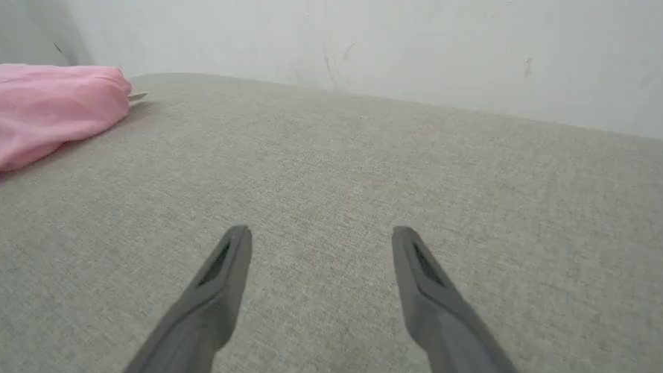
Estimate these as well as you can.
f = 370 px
Need to know the nearer one: the point at x=160, y=32 or the white wall located at x=446, y=19.
The white wall located at x=446, y=19

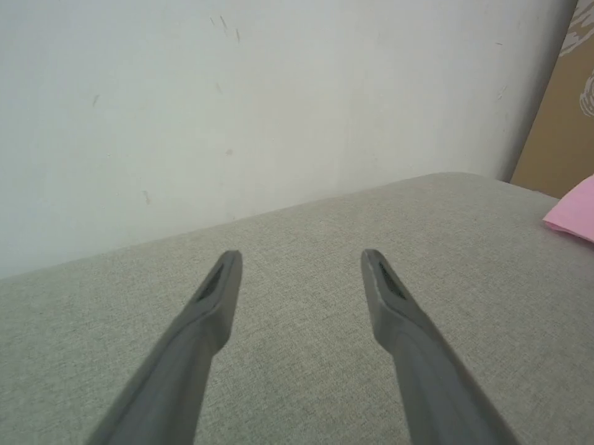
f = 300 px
Need to know the nearer one: the point at x=190, y=112 or the point at x=471, y=428.
The point at x=471, y=428

